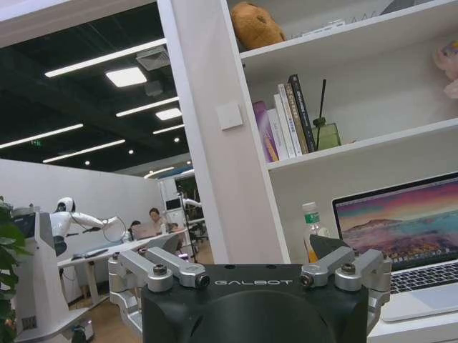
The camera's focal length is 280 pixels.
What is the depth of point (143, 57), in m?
4.48
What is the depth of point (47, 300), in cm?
228.9
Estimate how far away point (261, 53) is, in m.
0.85
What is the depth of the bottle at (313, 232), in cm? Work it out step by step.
Physical size ≈ 6.6 cm
Edges: (304, 233), (328, 231)
Size in the image = √((328 − 304)² + (233 − 231)²) = 24 px
Depth = focal length × physical size / size in the image = 280 × 6.6 / 24 = 77.0 cm
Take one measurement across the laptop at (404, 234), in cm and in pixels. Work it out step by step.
Physical size ≈ 28.0 cm
Edges: (394, 185), (423, 316)
Size in the image = √((423 − 394)² + (316 − 185)²) = 134 px
